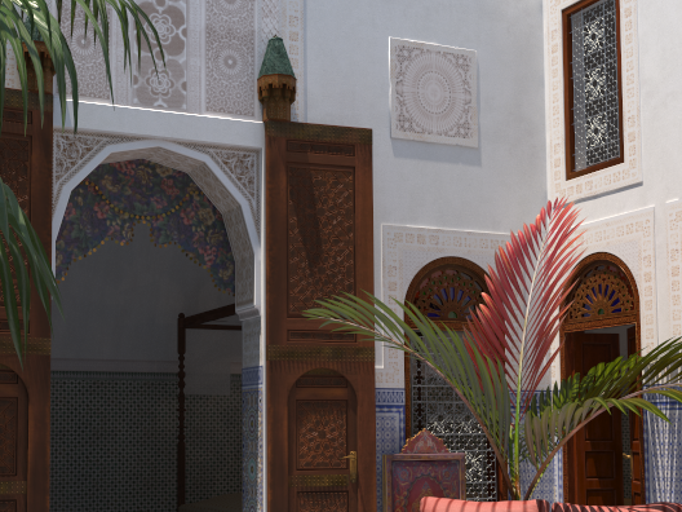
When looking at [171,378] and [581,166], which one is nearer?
[581,166]

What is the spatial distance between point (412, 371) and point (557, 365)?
2710 millimetres

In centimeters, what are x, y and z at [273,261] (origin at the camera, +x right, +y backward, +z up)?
(-34, -563, -3)

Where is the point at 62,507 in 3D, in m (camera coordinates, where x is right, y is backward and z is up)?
(-1.96, -7.74, -1.76)

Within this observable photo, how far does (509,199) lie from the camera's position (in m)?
6.45

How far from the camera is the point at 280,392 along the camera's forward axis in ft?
18.2

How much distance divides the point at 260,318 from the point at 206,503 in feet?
7.63

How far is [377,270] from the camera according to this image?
19.6ft

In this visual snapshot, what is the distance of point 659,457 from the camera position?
5.61m

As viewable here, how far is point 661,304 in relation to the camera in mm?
5694

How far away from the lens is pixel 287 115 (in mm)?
5767

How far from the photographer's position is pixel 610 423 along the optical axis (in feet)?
20.8

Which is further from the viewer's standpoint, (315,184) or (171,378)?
(171,378)

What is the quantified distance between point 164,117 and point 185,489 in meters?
3.32

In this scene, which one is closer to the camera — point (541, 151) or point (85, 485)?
point (541, 151)

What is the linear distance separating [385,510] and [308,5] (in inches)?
104

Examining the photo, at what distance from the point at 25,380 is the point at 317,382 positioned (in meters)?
1.46

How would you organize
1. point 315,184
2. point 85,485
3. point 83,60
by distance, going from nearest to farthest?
point 83,60 → point 315,184 → point 85,485

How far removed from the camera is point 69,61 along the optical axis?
396 centimetres

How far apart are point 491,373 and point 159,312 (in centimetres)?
386

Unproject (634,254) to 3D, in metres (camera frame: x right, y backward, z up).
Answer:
(1.49, -5.88, 0.00)

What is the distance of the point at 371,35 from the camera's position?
20.3 feet

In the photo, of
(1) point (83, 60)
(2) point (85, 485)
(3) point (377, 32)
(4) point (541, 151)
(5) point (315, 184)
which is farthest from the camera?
(2) point (85, 485)
